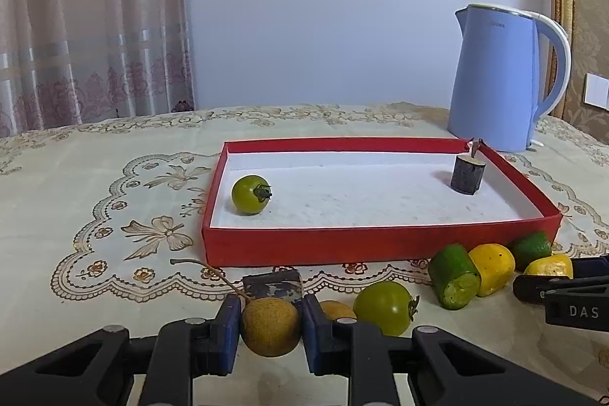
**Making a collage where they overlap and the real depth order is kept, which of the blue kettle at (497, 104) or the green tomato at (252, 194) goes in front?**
the green tomato

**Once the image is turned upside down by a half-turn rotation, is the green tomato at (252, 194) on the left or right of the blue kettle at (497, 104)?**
right

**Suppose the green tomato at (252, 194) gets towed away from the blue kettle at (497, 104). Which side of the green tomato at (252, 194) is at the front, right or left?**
left

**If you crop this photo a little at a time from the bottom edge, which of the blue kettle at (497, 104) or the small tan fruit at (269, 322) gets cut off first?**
the small tan fruit

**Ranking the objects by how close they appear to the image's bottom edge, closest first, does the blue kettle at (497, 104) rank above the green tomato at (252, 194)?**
no

